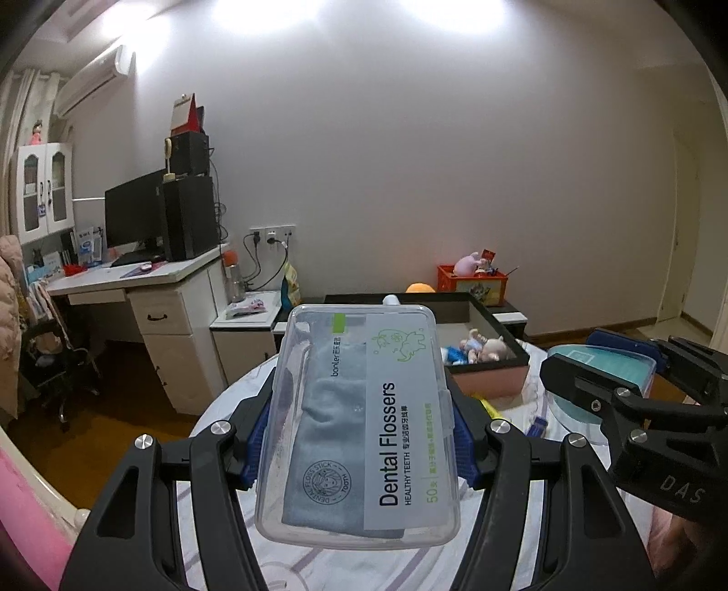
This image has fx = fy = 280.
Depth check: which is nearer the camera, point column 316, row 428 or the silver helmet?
The camera can't see the silver helmet from here.
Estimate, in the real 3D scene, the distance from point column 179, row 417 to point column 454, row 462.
59.4 inches
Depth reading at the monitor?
43.3 inches
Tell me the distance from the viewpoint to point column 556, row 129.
44.5 inches
